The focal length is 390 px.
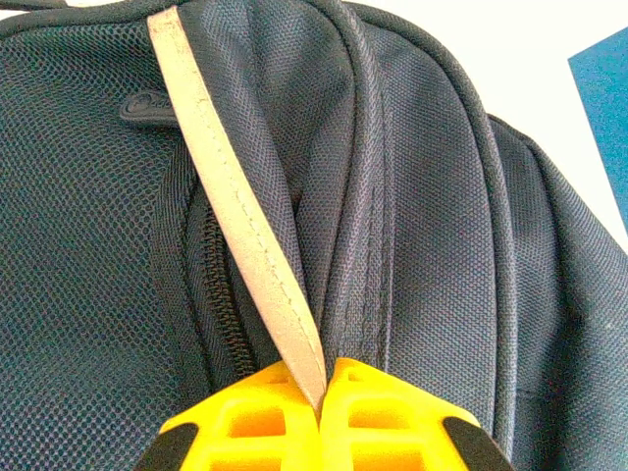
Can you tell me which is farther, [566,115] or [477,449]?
[566,115]

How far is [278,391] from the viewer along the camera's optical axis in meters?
0.074

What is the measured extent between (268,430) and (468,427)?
0.036m

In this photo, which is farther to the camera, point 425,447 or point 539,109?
point 539,109

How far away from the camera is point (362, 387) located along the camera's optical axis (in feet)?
0.246

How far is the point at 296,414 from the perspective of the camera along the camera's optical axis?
6.6 centimetres

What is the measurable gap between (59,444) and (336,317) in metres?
0.080

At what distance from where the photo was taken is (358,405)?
71 mm

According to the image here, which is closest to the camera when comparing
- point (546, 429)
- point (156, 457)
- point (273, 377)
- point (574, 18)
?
point (156, 457)

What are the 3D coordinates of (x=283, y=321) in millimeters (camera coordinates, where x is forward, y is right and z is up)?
(75, -6, -17)

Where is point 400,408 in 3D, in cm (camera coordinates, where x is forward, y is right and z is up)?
(7.0, 1.6, -3.2)

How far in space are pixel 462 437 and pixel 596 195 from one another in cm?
72.3

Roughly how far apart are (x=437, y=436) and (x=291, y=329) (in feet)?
0.102

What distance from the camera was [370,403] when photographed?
7.2 centimetres

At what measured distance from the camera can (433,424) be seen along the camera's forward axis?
0.062m

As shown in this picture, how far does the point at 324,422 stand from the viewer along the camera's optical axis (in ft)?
0.208

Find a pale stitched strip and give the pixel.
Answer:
[235,216]

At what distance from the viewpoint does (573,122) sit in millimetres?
623
